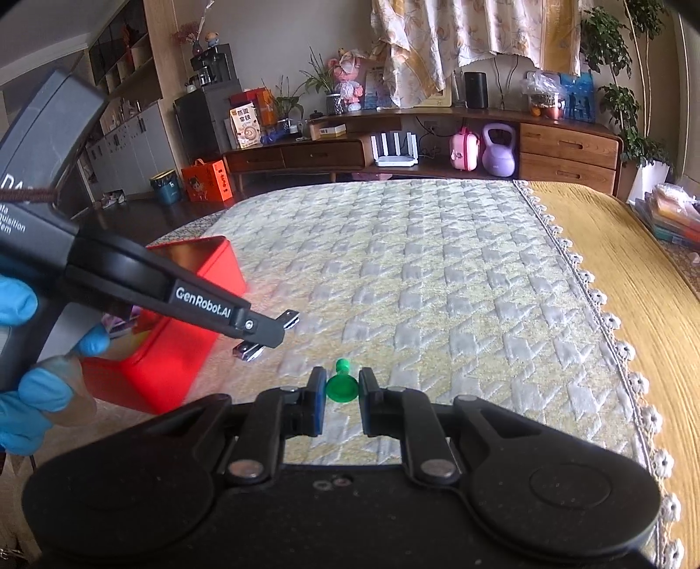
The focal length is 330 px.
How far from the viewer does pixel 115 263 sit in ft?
0.28

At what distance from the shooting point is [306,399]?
0.10 meters

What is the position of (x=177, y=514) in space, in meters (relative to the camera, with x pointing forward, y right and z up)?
(0.040, -0.027, -0.035)

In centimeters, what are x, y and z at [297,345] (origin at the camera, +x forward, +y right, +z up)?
(26.5, -3.8, -3.8)

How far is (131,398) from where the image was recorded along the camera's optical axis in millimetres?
212

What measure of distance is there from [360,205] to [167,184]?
272.6 cm

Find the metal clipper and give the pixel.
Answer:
(291, 320)

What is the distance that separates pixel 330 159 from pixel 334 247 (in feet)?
5.26

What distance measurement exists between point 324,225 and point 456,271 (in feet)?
0.67

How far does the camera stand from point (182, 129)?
2210 mm

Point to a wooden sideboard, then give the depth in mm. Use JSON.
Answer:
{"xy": [438, 145], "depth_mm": 1706}

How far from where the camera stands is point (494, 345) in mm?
228

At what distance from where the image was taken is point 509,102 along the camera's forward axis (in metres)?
1.37

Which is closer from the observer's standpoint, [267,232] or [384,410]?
[384,410]

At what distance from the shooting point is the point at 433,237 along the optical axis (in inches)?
14.57

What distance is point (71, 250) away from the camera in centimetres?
8.0

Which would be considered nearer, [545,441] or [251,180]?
[545,441]

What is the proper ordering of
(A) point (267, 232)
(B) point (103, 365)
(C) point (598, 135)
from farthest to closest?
(C) point (598, 135) > (A) point (267, 232) > (B) point (103, 365)

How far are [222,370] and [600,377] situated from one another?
0.30 meters

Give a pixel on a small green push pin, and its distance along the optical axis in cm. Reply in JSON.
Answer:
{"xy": [341, 385], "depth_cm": 13.1}
